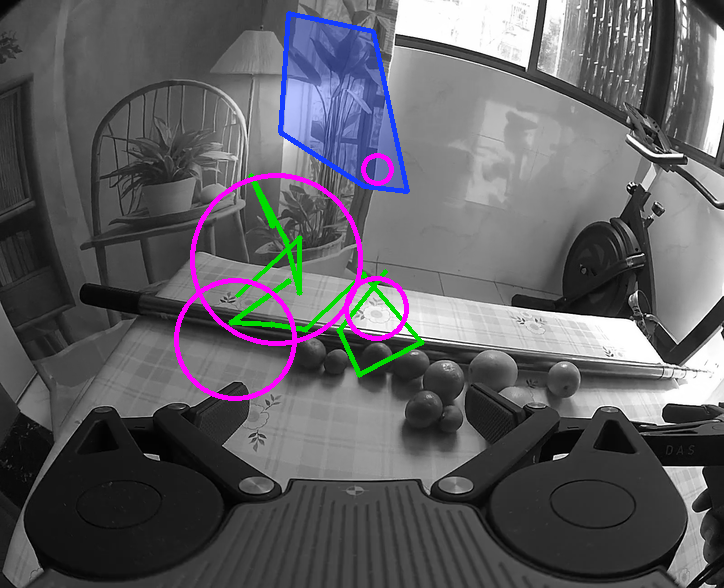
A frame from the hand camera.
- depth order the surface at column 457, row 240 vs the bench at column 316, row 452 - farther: the surface at column 457, row 240
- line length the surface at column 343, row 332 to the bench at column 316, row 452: 15.2 centimetres
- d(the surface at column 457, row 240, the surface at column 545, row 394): 120.7 centimetres
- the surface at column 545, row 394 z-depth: 38.9 centimetres
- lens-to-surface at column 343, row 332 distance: 40.3 centimetres
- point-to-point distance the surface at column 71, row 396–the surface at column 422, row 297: 100.0 centimetres
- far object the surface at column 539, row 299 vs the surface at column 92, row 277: the surface at column 539, row 299
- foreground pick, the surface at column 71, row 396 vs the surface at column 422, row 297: the surface at column 422, row 297
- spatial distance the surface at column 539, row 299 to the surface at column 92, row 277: 172.9 centimetres
